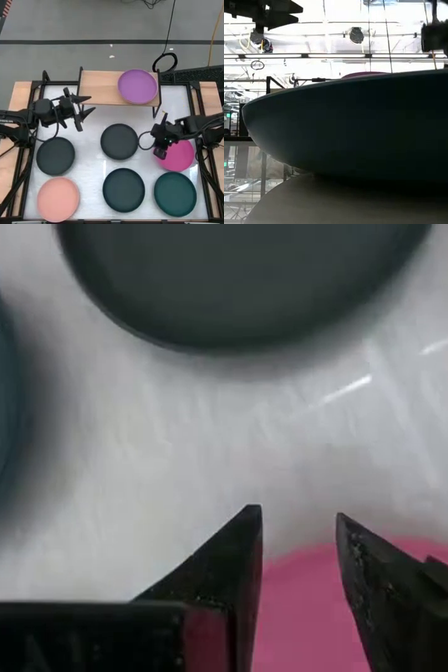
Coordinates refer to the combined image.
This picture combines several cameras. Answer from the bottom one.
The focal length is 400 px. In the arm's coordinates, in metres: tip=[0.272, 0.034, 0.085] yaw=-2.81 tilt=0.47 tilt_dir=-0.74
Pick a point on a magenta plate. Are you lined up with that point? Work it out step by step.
Magenta plate: at (304, 596)
Going straight down, the gripper lands at: (318, 497)
Gap right in the image ≈ -0.006 m
Gap up in the image ≈ -0.045 m
Image right, in the arm's axes = (cos(yaw), sin(yaw)) = (cos(-2.81), sin(-2.81)) = (-0.946, -0.326)
Image up, in the arm's axes = (-sin(yaw), cos(yaw)) = (0.326, -0.946)
Move = gap right * image right + gap up * image up = -0.006 * (-0.946, -0.326) + (-0.045) * (0.326, -0.946) = (-0.009, 0.045) m
Target = tip + move = (0.272, 0.034) + (-0.009, 0.045) = (0.263, 0.079) m
Distance to move = sqrt((-0.009)^2 + 0.045^2) = 0.046 m
Lined up (within 0.02 m)? 0.046 >= 0.02, so no
